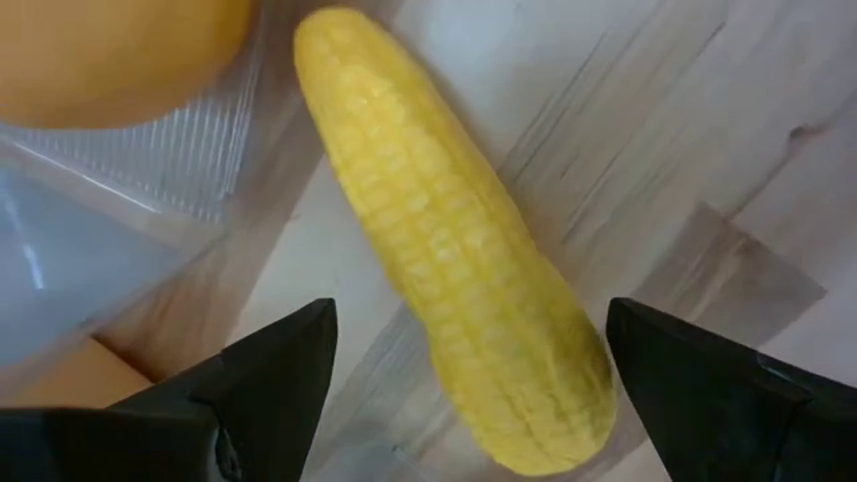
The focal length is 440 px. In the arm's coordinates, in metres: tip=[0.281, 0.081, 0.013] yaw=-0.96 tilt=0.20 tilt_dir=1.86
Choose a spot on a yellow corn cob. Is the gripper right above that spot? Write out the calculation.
Yellow corn cob: pixel (455, 268)
Going straight down, the gripper lands at: (472, 321)
Gap right in the picture ≈ -0.003 m
Gap up in the picture ≈ 0.017 m
Picture right, in the arm's axes = (cos(yaw), sin(yaw)) = (cos(-0.96), sin(-0.96)) = (0.574, -0.819)
Picture up, in the arm's axes = (-sin(yaw), cos(yaw)) = (0.819, 0.574)
Move = gap right × picture right + gap up × picture up = -0.003 × (0.574, -0.819) + 0.017 × (0.819, 0.574) = (0.012, 0.012) m
New position = tip + move = (0.281, 0.081) + (0.012, 0.012) = (0.293, 0.093) m
Length of the move = √(0.012² + 0.012²) = 0.017 m
Lined up (within 0.02 m)? 0.017 < 0.02, so yes
